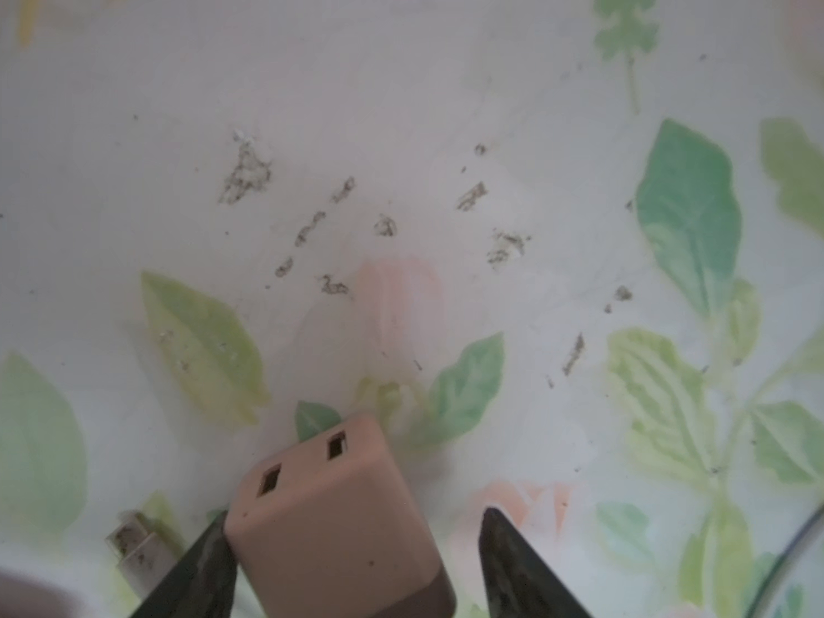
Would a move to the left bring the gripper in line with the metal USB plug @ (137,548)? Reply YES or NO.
YES
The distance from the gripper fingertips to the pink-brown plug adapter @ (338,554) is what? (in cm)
approximately 1.3 centimetres
